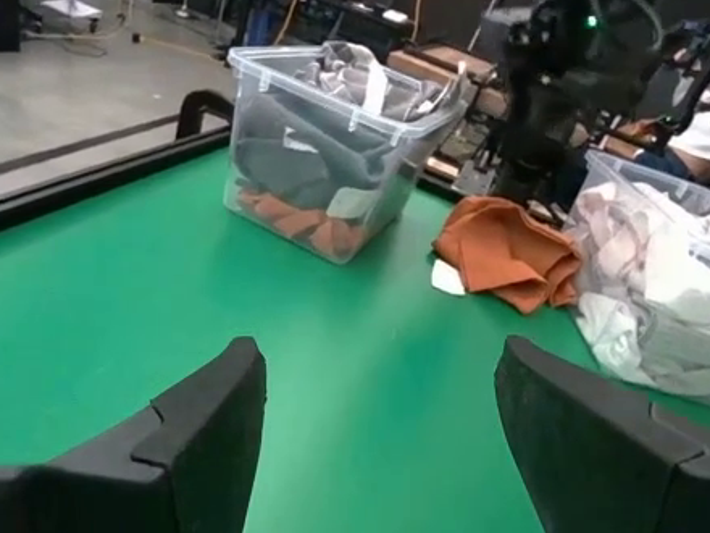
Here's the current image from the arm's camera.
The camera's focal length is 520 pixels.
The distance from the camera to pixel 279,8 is 467.0 cm.
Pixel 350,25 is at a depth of 472.2 cm.
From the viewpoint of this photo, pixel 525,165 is 73.1 cm away.
